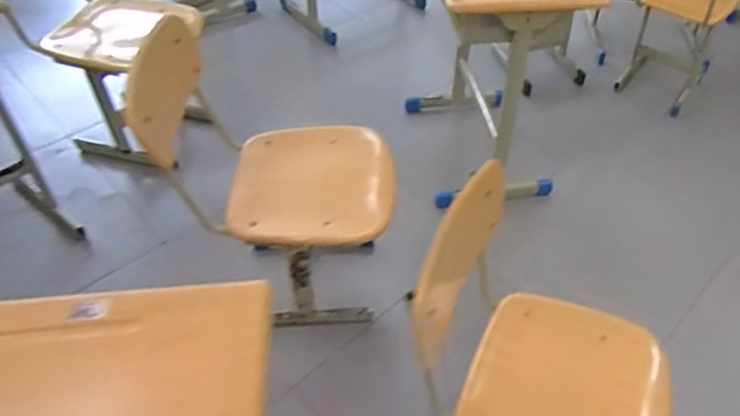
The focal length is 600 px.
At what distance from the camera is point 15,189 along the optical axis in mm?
2025

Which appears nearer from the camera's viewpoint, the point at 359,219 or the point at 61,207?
the point at 359,219

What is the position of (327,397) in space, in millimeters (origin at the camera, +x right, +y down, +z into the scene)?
(-92, 478, 1623)

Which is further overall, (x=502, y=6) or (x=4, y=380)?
(x=502, y=6)

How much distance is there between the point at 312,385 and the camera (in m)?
1.656

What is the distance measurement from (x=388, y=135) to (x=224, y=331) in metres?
1.725

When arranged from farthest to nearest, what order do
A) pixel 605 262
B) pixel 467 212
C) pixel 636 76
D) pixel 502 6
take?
pixel 636 76 → pixel 605 262 → pixel 502 6 → pixel 467 212

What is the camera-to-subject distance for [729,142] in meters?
2.287

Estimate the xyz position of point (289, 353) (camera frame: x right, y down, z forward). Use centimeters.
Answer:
(-20.0, 38.4, 171.6)

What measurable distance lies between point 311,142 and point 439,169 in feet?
2.979

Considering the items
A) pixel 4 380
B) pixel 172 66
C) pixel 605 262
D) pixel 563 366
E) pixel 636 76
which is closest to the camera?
pixel 4 380

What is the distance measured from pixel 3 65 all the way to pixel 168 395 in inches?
70.28

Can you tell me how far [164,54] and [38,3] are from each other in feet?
3.524

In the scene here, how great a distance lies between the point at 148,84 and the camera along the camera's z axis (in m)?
1.206

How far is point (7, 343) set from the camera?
82.3 cm

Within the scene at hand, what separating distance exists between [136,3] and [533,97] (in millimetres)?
1595

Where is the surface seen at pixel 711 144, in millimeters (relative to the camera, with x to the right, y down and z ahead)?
(1449, -263, 2317)

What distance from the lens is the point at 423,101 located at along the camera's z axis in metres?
2.463

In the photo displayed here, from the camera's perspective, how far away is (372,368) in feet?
5.344

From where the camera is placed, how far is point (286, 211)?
144.1cm

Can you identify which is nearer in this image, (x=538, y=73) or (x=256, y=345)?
(x=256, y=345)

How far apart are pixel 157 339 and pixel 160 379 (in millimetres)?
53

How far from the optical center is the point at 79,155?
7.679 ft
